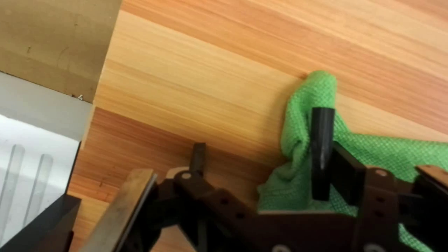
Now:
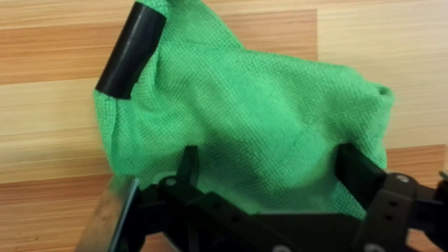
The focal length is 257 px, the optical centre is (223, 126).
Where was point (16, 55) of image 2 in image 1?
[201, 11]
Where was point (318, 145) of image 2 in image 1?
hidden
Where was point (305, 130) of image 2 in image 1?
hidden
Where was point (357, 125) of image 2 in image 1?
out of view
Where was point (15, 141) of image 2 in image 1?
[157, 85]
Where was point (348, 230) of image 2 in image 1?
on the gripper
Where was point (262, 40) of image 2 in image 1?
[414, 96]
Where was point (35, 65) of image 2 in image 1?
[212, 27]
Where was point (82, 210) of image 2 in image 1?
hidden
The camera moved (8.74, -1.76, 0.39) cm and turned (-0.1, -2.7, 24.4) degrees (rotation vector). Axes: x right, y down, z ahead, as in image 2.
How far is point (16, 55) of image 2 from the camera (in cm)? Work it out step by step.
Match in image 1: (201, 11)
Lens distortion: small
Without the rotation = (201, 11) rotated by (0.1, 2.7, -24.4) degrees = (168, 28)
Disparity in x = 168 - 16 = 152 px
Pixels from centre = 168 - 223 = -55 px
Depth = (focal length × move right - pixels from centre × move ahead) / disparity = (257 × 8.74 - (-55) × 0.39) / 152 = (2246.18 - (-21.45)) / 152 = 2267.63 / 152 = 14.9 cm
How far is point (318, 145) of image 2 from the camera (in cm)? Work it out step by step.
Match in image 1: hidden, so can't triangulate
Depth by eye ≈ 15.3 cm
